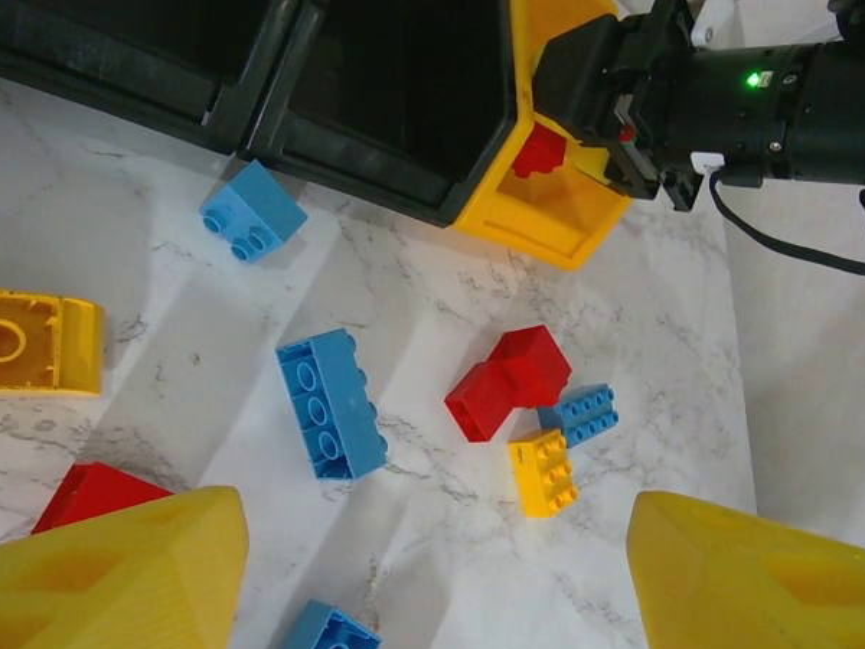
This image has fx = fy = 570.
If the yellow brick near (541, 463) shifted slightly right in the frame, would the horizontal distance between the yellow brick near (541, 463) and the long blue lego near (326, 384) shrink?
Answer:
no
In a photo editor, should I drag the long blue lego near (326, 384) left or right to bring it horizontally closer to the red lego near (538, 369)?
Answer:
right
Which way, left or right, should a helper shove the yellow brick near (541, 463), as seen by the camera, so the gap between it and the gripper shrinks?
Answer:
left
